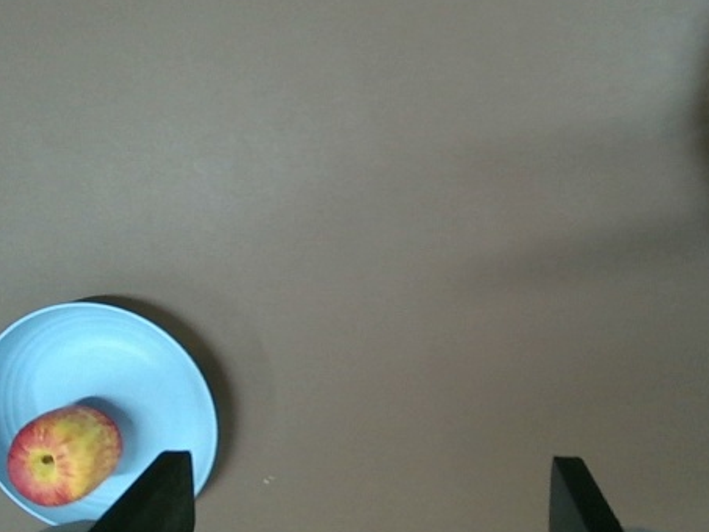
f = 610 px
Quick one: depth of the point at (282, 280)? ~49.0 cm
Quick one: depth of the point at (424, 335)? ~48.4 cm
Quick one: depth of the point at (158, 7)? ~46.4 cm
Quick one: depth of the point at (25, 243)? ~50.9 cm
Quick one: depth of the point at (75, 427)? ~47.2 cm
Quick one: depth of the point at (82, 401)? ~52.2 cm
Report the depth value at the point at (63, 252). ~50.6 cm
